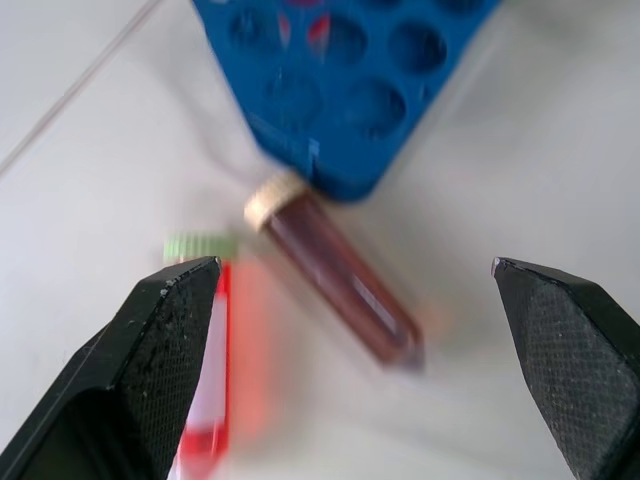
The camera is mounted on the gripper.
what's the real distance the point at x=256, y=24 to the point at x=345, y=323
Measure in centimeters. Digits only.
Answer:
14.5
How long would a straight line from the point at x=384, y=182 to the point at x=250, y=68 be in centimeters? Digits only.
Answer:
8.7
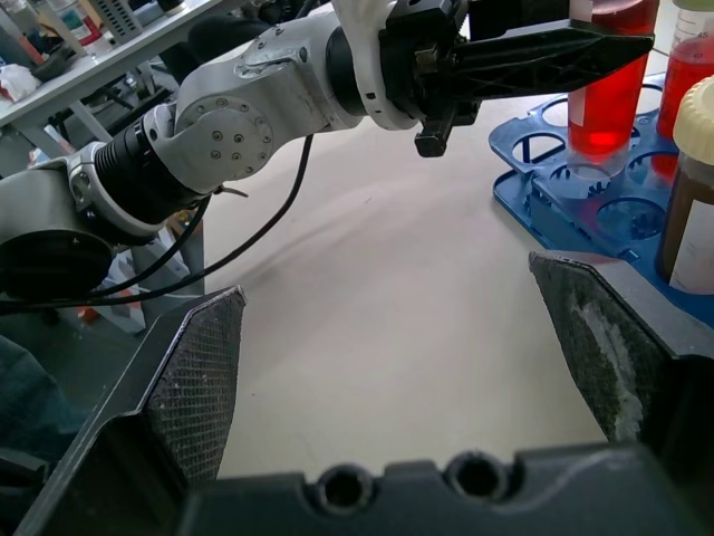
what's the real distance the point at x=553, y=45 to the point at x=601, y=509
Measure in centimeters. Digits only.
Answer:
16.8
How long would a straight line from the point at x=351, y=261 to the point at x=301, y=214 be in centimeters? Digits only.
Answer:
7.4
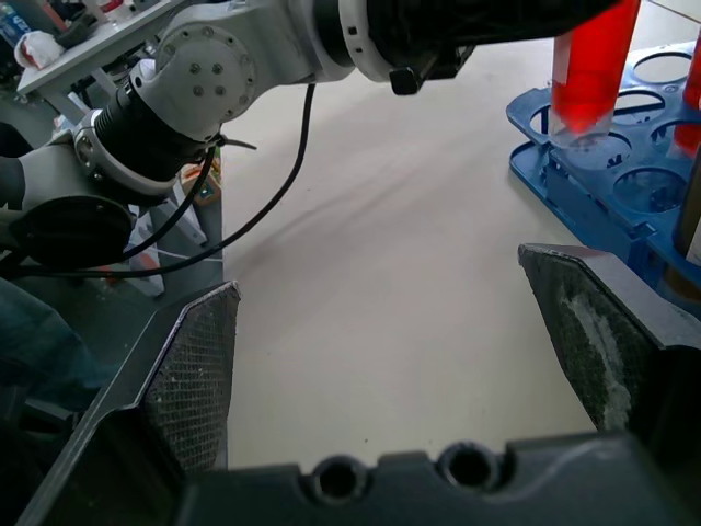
what's the real distance the point at x=33, y=60 to the point at x=616, y=381
Measure in centimeters. Digits only.
Answer:
137.8
How long would a straight line from the point at x=22, y=327 to the point at x=456, y=324 be in centimeters? Digits only.
Answer:
88.6
